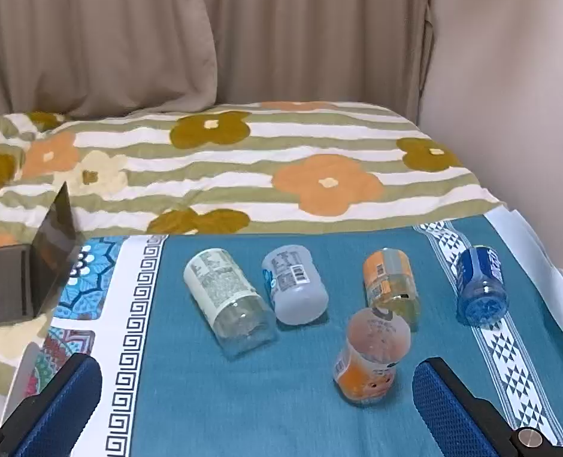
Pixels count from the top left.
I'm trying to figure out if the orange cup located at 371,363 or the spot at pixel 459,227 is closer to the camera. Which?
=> the orange cup located at 371,363
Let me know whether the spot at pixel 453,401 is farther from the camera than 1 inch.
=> yes
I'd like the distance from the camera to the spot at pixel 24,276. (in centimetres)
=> 69.6 centimetres
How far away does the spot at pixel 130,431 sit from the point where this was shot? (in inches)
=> 11.7 inches
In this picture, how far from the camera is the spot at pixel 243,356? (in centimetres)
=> 37.5 centimetres
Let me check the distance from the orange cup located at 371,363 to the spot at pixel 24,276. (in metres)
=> 0.782 metres
